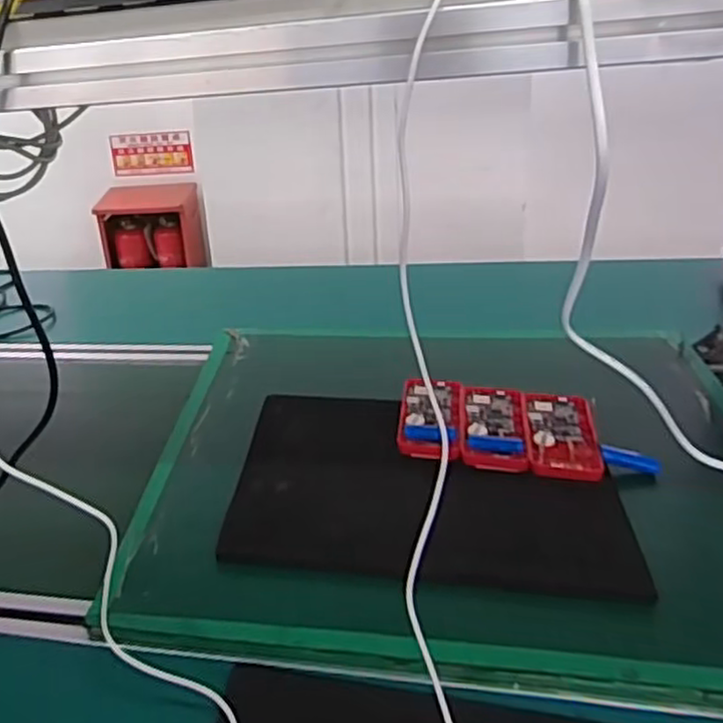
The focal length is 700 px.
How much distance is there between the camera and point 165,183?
2352mm

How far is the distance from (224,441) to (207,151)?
1.490m

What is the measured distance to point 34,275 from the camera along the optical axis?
81.39 inches

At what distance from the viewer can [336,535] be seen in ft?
2.183

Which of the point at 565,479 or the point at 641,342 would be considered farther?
the point at 641,342

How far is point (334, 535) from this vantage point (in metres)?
0.665

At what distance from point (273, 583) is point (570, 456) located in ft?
1.019

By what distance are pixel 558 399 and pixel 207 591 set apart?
428 millimetres

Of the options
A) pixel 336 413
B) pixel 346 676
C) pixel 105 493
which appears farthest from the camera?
pixel 105 493

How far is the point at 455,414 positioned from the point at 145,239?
184.8 cm

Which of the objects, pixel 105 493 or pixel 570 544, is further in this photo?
pixel 105 493

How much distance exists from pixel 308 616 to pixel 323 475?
0.147m

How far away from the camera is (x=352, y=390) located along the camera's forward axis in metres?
0.854

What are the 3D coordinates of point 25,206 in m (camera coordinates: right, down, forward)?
(-1.164, -0.531, 2.200)

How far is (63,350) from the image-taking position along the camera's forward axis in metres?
0.984

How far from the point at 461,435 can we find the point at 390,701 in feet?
0.919

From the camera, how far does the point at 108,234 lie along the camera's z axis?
234.4 cm

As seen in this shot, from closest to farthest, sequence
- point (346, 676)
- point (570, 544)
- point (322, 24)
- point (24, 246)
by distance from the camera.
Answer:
1. point (322, 24)
2. point (346, 676)
3. point (570, 544)
4. point (24, 246)

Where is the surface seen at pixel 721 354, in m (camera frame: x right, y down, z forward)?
(0.422, -0.024, 0.962)

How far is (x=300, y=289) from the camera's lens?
2.020m

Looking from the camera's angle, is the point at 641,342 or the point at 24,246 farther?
the point at 24,246

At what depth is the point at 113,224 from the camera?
2358 millimetres

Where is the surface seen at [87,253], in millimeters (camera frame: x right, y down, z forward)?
(-976, -382, 2325)
